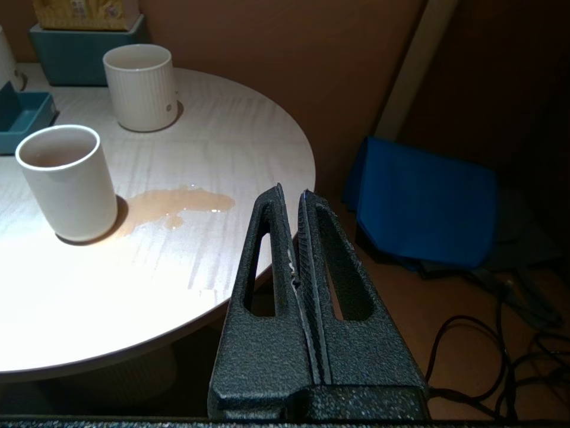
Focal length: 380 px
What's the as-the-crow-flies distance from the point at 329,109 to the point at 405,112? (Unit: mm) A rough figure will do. about 165 millimeters
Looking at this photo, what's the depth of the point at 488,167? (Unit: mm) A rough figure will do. about 867 millimeters
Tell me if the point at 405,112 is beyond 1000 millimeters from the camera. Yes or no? no
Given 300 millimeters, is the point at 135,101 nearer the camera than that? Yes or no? no
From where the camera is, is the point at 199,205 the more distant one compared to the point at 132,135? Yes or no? no
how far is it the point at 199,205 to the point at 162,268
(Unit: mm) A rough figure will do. about 97 millimeters
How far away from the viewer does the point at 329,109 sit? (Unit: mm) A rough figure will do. about 841 millimeters
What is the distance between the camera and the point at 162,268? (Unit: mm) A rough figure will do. about 366 millimeters
